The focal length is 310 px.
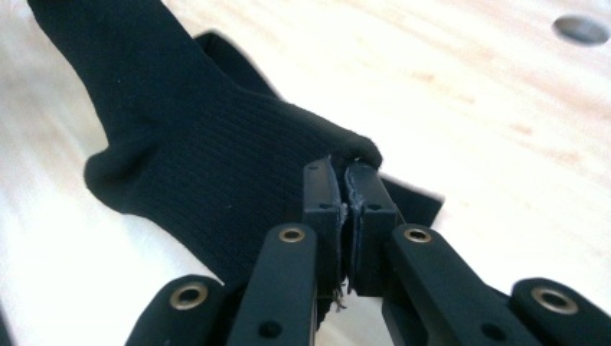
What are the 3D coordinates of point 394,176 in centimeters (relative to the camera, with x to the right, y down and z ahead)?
(6.5, 0.3, 23.0)

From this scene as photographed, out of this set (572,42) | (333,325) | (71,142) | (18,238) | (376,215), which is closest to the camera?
(376,215)

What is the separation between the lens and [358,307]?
0.182 m

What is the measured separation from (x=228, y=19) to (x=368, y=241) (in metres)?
0.343

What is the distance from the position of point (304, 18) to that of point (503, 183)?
0.257m

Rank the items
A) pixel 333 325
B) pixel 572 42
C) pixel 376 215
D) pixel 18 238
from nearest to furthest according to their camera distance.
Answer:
1. pixel 376 215
2. pixel 333 325
3. pixel 18 238
4. pixel 572 42

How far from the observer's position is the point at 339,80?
287 millimetres

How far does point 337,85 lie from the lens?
0.283 m

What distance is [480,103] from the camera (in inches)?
10.48

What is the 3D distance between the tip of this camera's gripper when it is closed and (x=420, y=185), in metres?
0.135

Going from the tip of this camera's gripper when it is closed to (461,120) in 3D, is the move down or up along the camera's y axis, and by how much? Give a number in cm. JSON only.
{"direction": "up", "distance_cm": 5.0}

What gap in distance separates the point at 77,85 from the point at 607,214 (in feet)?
1.444

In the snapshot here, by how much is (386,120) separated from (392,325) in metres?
0.208

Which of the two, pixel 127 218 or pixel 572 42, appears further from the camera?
pixel 572 42

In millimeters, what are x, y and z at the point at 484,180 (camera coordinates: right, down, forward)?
(130, 6, 225)

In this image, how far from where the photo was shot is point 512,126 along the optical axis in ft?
0.826

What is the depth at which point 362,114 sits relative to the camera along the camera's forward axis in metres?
0.263

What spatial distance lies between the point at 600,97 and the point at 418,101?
0.155m

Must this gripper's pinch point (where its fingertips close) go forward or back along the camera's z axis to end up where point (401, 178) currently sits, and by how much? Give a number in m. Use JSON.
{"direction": "forward", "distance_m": 0.117}

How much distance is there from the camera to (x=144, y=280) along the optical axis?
0.638ft

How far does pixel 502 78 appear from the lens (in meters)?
0.282

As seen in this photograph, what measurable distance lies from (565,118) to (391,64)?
0.150 meters

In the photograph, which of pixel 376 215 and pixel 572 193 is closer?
pixel 376 215

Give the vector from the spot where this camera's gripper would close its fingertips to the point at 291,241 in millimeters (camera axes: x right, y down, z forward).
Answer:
(-12, 9, -43)

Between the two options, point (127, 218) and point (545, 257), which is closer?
point (545, 257)

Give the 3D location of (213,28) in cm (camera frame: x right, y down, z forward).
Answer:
(-9.8, -15.6, 33.8)

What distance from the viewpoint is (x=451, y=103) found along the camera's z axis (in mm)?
267
